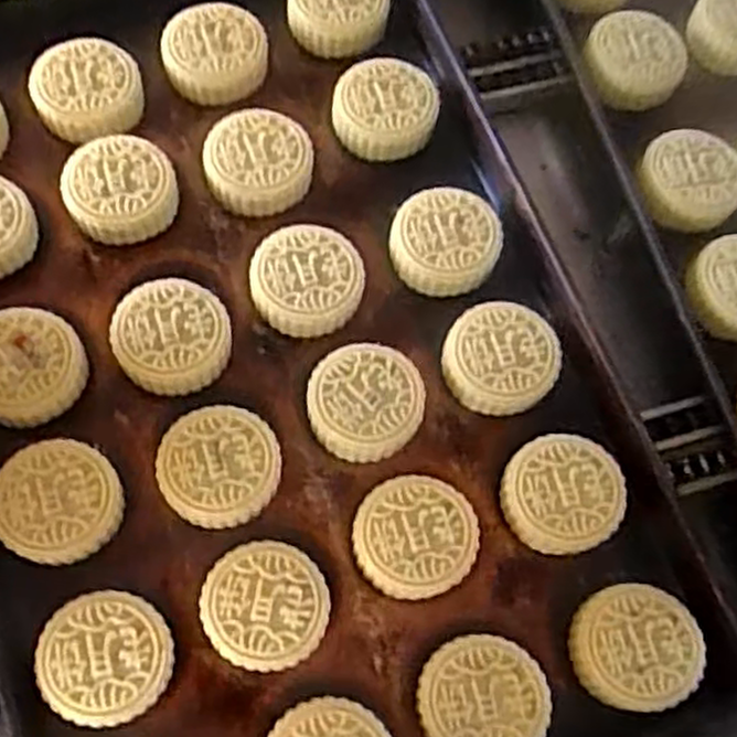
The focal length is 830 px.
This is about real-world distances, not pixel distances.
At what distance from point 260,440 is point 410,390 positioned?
0.10 metres

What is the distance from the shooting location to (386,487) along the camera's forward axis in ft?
1.61

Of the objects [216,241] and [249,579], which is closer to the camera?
[249,579]

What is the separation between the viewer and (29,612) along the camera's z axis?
457 mm

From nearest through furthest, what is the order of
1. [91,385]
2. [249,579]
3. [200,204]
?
[249,579] → [91,385] → [200,204]

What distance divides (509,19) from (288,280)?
340 mm

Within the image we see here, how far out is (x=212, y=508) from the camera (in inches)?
18.70

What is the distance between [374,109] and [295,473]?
0.26m

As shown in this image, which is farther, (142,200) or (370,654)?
(142,200)

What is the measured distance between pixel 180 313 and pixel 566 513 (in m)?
0.27

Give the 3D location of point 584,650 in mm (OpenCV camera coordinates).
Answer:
(124, 162, 469)

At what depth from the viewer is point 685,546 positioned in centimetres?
49.6

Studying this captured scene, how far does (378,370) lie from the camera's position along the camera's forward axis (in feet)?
1.70

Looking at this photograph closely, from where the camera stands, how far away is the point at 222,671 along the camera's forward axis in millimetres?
469

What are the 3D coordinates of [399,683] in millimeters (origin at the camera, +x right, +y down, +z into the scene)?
(18, 183, 472)

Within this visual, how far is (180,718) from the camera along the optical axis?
0.46 meters

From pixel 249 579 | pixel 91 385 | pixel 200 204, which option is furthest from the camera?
pixel 200 204

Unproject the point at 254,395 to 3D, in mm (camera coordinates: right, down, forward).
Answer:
(-74, 18, 537)

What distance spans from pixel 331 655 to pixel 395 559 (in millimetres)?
68

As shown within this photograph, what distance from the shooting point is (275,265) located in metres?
0.54

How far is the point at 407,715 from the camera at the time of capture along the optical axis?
468 mm

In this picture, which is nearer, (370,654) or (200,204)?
(370,654)

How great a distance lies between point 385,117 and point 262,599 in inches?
13.36
